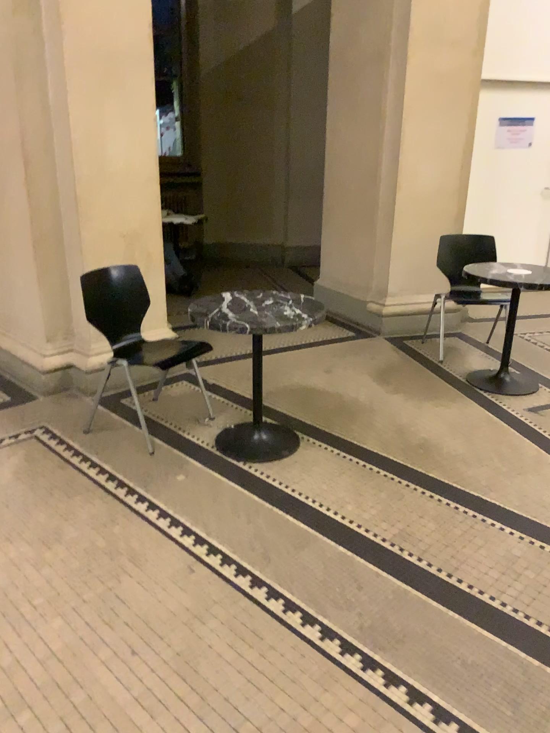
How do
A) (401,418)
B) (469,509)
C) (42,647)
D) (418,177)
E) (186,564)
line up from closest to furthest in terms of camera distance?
(42,647) < (186,564) < (469,509) < (401,418) < (418,177)

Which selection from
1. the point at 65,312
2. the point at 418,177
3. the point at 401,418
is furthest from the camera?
the point at 418,177

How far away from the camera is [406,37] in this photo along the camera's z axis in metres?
4.25

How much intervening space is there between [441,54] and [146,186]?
7.82ft

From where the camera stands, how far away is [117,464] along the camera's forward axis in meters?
2.87

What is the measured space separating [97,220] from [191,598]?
2.29 metres

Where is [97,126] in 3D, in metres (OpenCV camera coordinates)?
(-0.97, -1.27, 3.33)

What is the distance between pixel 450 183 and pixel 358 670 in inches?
158

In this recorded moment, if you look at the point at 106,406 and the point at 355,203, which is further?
the point at 355,203

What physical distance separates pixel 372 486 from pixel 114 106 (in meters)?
2.46

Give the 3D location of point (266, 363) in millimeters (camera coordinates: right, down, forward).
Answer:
(-50, 35, 4082)

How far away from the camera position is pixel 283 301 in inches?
113

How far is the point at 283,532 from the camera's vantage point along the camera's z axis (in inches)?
93.3

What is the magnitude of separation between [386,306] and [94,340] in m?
2.34

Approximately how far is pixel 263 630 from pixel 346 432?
1.44 m

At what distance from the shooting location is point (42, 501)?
257 cm

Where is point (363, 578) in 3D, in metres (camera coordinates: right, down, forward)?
(0.31, 0.77, 2.13)

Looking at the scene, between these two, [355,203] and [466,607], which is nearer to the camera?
[466,607]

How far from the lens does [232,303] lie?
2.84 meters

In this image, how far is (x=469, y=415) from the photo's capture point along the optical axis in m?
3.40

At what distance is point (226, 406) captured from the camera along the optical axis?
11.3 feet

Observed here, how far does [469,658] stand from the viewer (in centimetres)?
180

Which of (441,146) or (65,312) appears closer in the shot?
(65,312)
